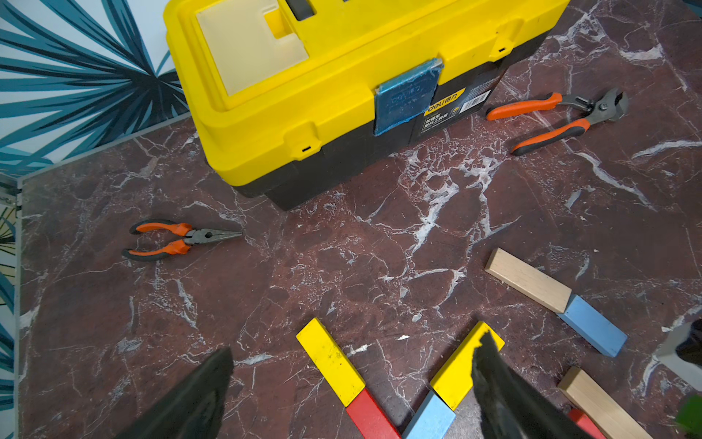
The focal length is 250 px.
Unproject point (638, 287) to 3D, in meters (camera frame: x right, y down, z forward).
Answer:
(0.349, 0.078, 0.297)

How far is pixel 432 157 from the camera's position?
14.10 inches

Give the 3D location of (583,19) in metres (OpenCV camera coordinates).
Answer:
(0.389, -0.313, 0.410)

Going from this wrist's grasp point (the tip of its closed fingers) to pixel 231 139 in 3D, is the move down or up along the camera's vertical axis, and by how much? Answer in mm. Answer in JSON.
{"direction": "up", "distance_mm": 107}

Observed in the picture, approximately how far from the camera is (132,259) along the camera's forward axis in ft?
1.09

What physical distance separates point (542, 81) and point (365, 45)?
0.35 m

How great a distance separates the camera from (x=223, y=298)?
320 mm

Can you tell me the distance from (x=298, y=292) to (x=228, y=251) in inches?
4.44

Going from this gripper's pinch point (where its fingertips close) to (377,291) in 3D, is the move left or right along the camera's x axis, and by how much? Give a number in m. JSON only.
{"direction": "right", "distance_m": 0.034}

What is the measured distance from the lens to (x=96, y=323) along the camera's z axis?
1.054ft

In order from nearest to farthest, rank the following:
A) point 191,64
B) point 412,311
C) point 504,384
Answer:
point 504,384 → point 191,64 → point 412,311

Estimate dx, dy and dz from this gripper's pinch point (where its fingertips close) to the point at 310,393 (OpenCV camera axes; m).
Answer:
(-0.047, 0.140, 0.191)

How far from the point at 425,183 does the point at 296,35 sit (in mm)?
231

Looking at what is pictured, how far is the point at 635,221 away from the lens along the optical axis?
318mm

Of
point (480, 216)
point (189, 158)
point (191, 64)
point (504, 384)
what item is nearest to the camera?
point (504, 384)

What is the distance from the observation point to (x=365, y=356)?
0.962ft

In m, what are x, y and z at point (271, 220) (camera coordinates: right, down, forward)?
(-0.112, 0.002, 0.346)

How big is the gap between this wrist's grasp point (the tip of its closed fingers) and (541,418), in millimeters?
59

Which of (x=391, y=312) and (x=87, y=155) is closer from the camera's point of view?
(x=391, y=312)

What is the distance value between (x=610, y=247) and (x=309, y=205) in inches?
15.54

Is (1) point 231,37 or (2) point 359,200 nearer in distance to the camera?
(1) point 231,37

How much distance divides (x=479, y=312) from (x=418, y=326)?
76 mm

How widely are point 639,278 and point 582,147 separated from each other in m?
0.17

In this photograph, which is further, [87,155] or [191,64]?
[87,155]

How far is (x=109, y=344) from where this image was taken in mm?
313

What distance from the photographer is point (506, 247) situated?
1.045ft

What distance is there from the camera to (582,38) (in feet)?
1.31
